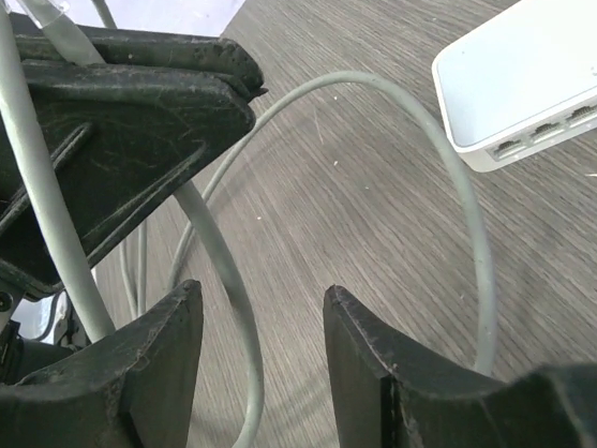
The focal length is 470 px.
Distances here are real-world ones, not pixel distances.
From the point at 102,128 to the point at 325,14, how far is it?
32.7 centimetres

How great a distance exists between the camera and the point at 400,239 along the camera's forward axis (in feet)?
0.821

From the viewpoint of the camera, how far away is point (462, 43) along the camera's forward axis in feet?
0.793

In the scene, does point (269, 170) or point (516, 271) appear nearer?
point (516, 271)

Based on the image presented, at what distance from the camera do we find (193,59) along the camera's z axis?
4.05 inches

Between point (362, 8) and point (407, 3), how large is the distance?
1.75 inches

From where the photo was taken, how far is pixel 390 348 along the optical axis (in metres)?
0.091

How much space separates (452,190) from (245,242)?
0.524ft

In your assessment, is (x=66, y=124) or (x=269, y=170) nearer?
(x=66, y=124)

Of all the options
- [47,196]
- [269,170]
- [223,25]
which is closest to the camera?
[47,196]

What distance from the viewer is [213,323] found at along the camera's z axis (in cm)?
33.3

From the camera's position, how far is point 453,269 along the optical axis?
0.733 ft

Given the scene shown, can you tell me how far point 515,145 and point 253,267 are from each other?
0.599 feet

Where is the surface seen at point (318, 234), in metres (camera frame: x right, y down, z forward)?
(0.012, 0.007, 0.294)

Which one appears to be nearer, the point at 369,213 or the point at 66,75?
the point at 66,75

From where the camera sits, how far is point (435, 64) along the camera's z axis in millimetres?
250

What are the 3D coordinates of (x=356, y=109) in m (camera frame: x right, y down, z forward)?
(0.038, -0.076, 0.314)

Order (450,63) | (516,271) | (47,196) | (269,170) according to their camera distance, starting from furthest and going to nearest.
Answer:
1. (269,170)
2. (450,63)
3. (516,271)
4. (47,196)

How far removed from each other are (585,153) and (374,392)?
17.6 cm

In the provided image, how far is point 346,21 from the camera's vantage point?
361 millimetres

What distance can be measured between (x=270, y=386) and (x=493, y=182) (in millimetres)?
167

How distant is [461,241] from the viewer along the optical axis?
226 millimetres

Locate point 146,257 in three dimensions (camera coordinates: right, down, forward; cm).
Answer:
(-14.9, 3.3, 44.4)
